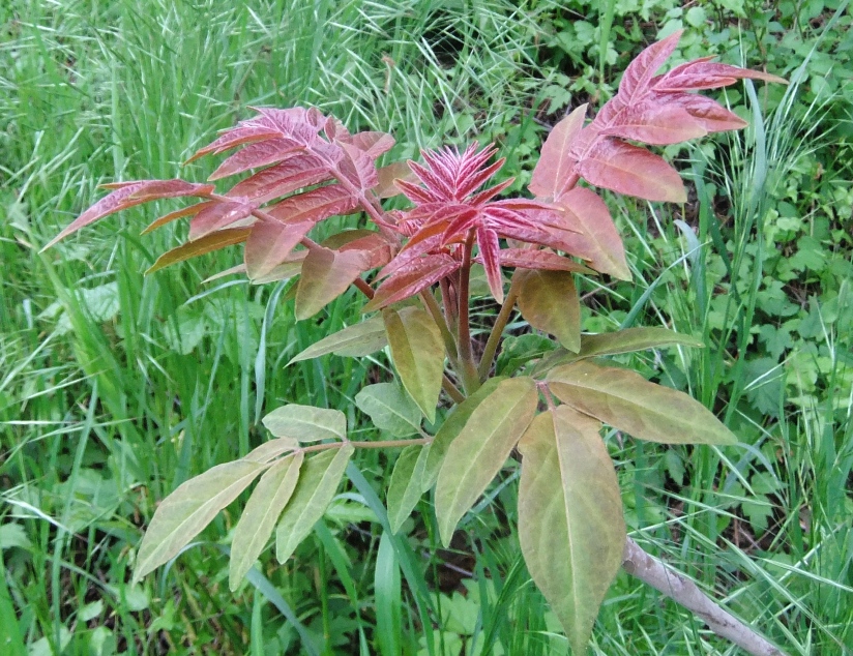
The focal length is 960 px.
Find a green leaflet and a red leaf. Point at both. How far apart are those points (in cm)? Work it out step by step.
Green leaflet: pixel (570, 517), depth ≈ 35.4 cm
Red leaf: pixel (131, 199), depth ≈ 39.2 cm
Difference in the image plane ≈ 21.2 cm
Depth difference = 39.2 - 35.4 = 3.8 cm
Total distance = √(difference in the image plane² + depth difference²) = √(21.2² + 3.8²) = 21.5 cm
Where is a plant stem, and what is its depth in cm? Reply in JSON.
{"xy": [465, 323], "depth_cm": 43.1}
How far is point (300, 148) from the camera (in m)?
0.449
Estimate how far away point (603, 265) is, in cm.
38.5
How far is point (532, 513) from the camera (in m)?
0.357
